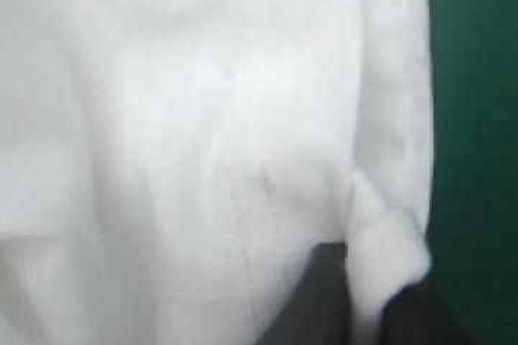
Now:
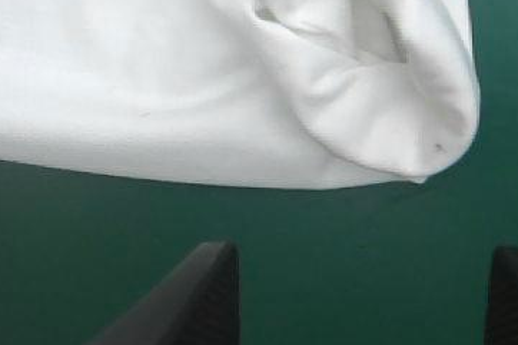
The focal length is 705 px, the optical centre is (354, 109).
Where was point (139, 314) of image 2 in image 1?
on the gripper
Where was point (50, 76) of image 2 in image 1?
out of view
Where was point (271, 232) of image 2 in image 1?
out of view
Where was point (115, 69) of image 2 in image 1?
out of view
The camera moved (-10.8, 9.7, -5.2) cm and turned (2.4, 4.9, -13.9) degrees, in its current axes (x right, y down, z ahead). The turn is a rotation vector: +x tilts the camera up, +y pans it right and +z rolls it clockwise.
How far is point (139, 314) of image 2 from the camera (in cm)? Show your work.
Same point in image 1: it moves with the camera, so can't triangulate
Depth ~ 9.3 cm
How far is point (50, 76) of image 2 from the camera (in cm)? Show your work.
Same point in image 1: out of view, so can't triangulate
Depth ~ 22.9 cm
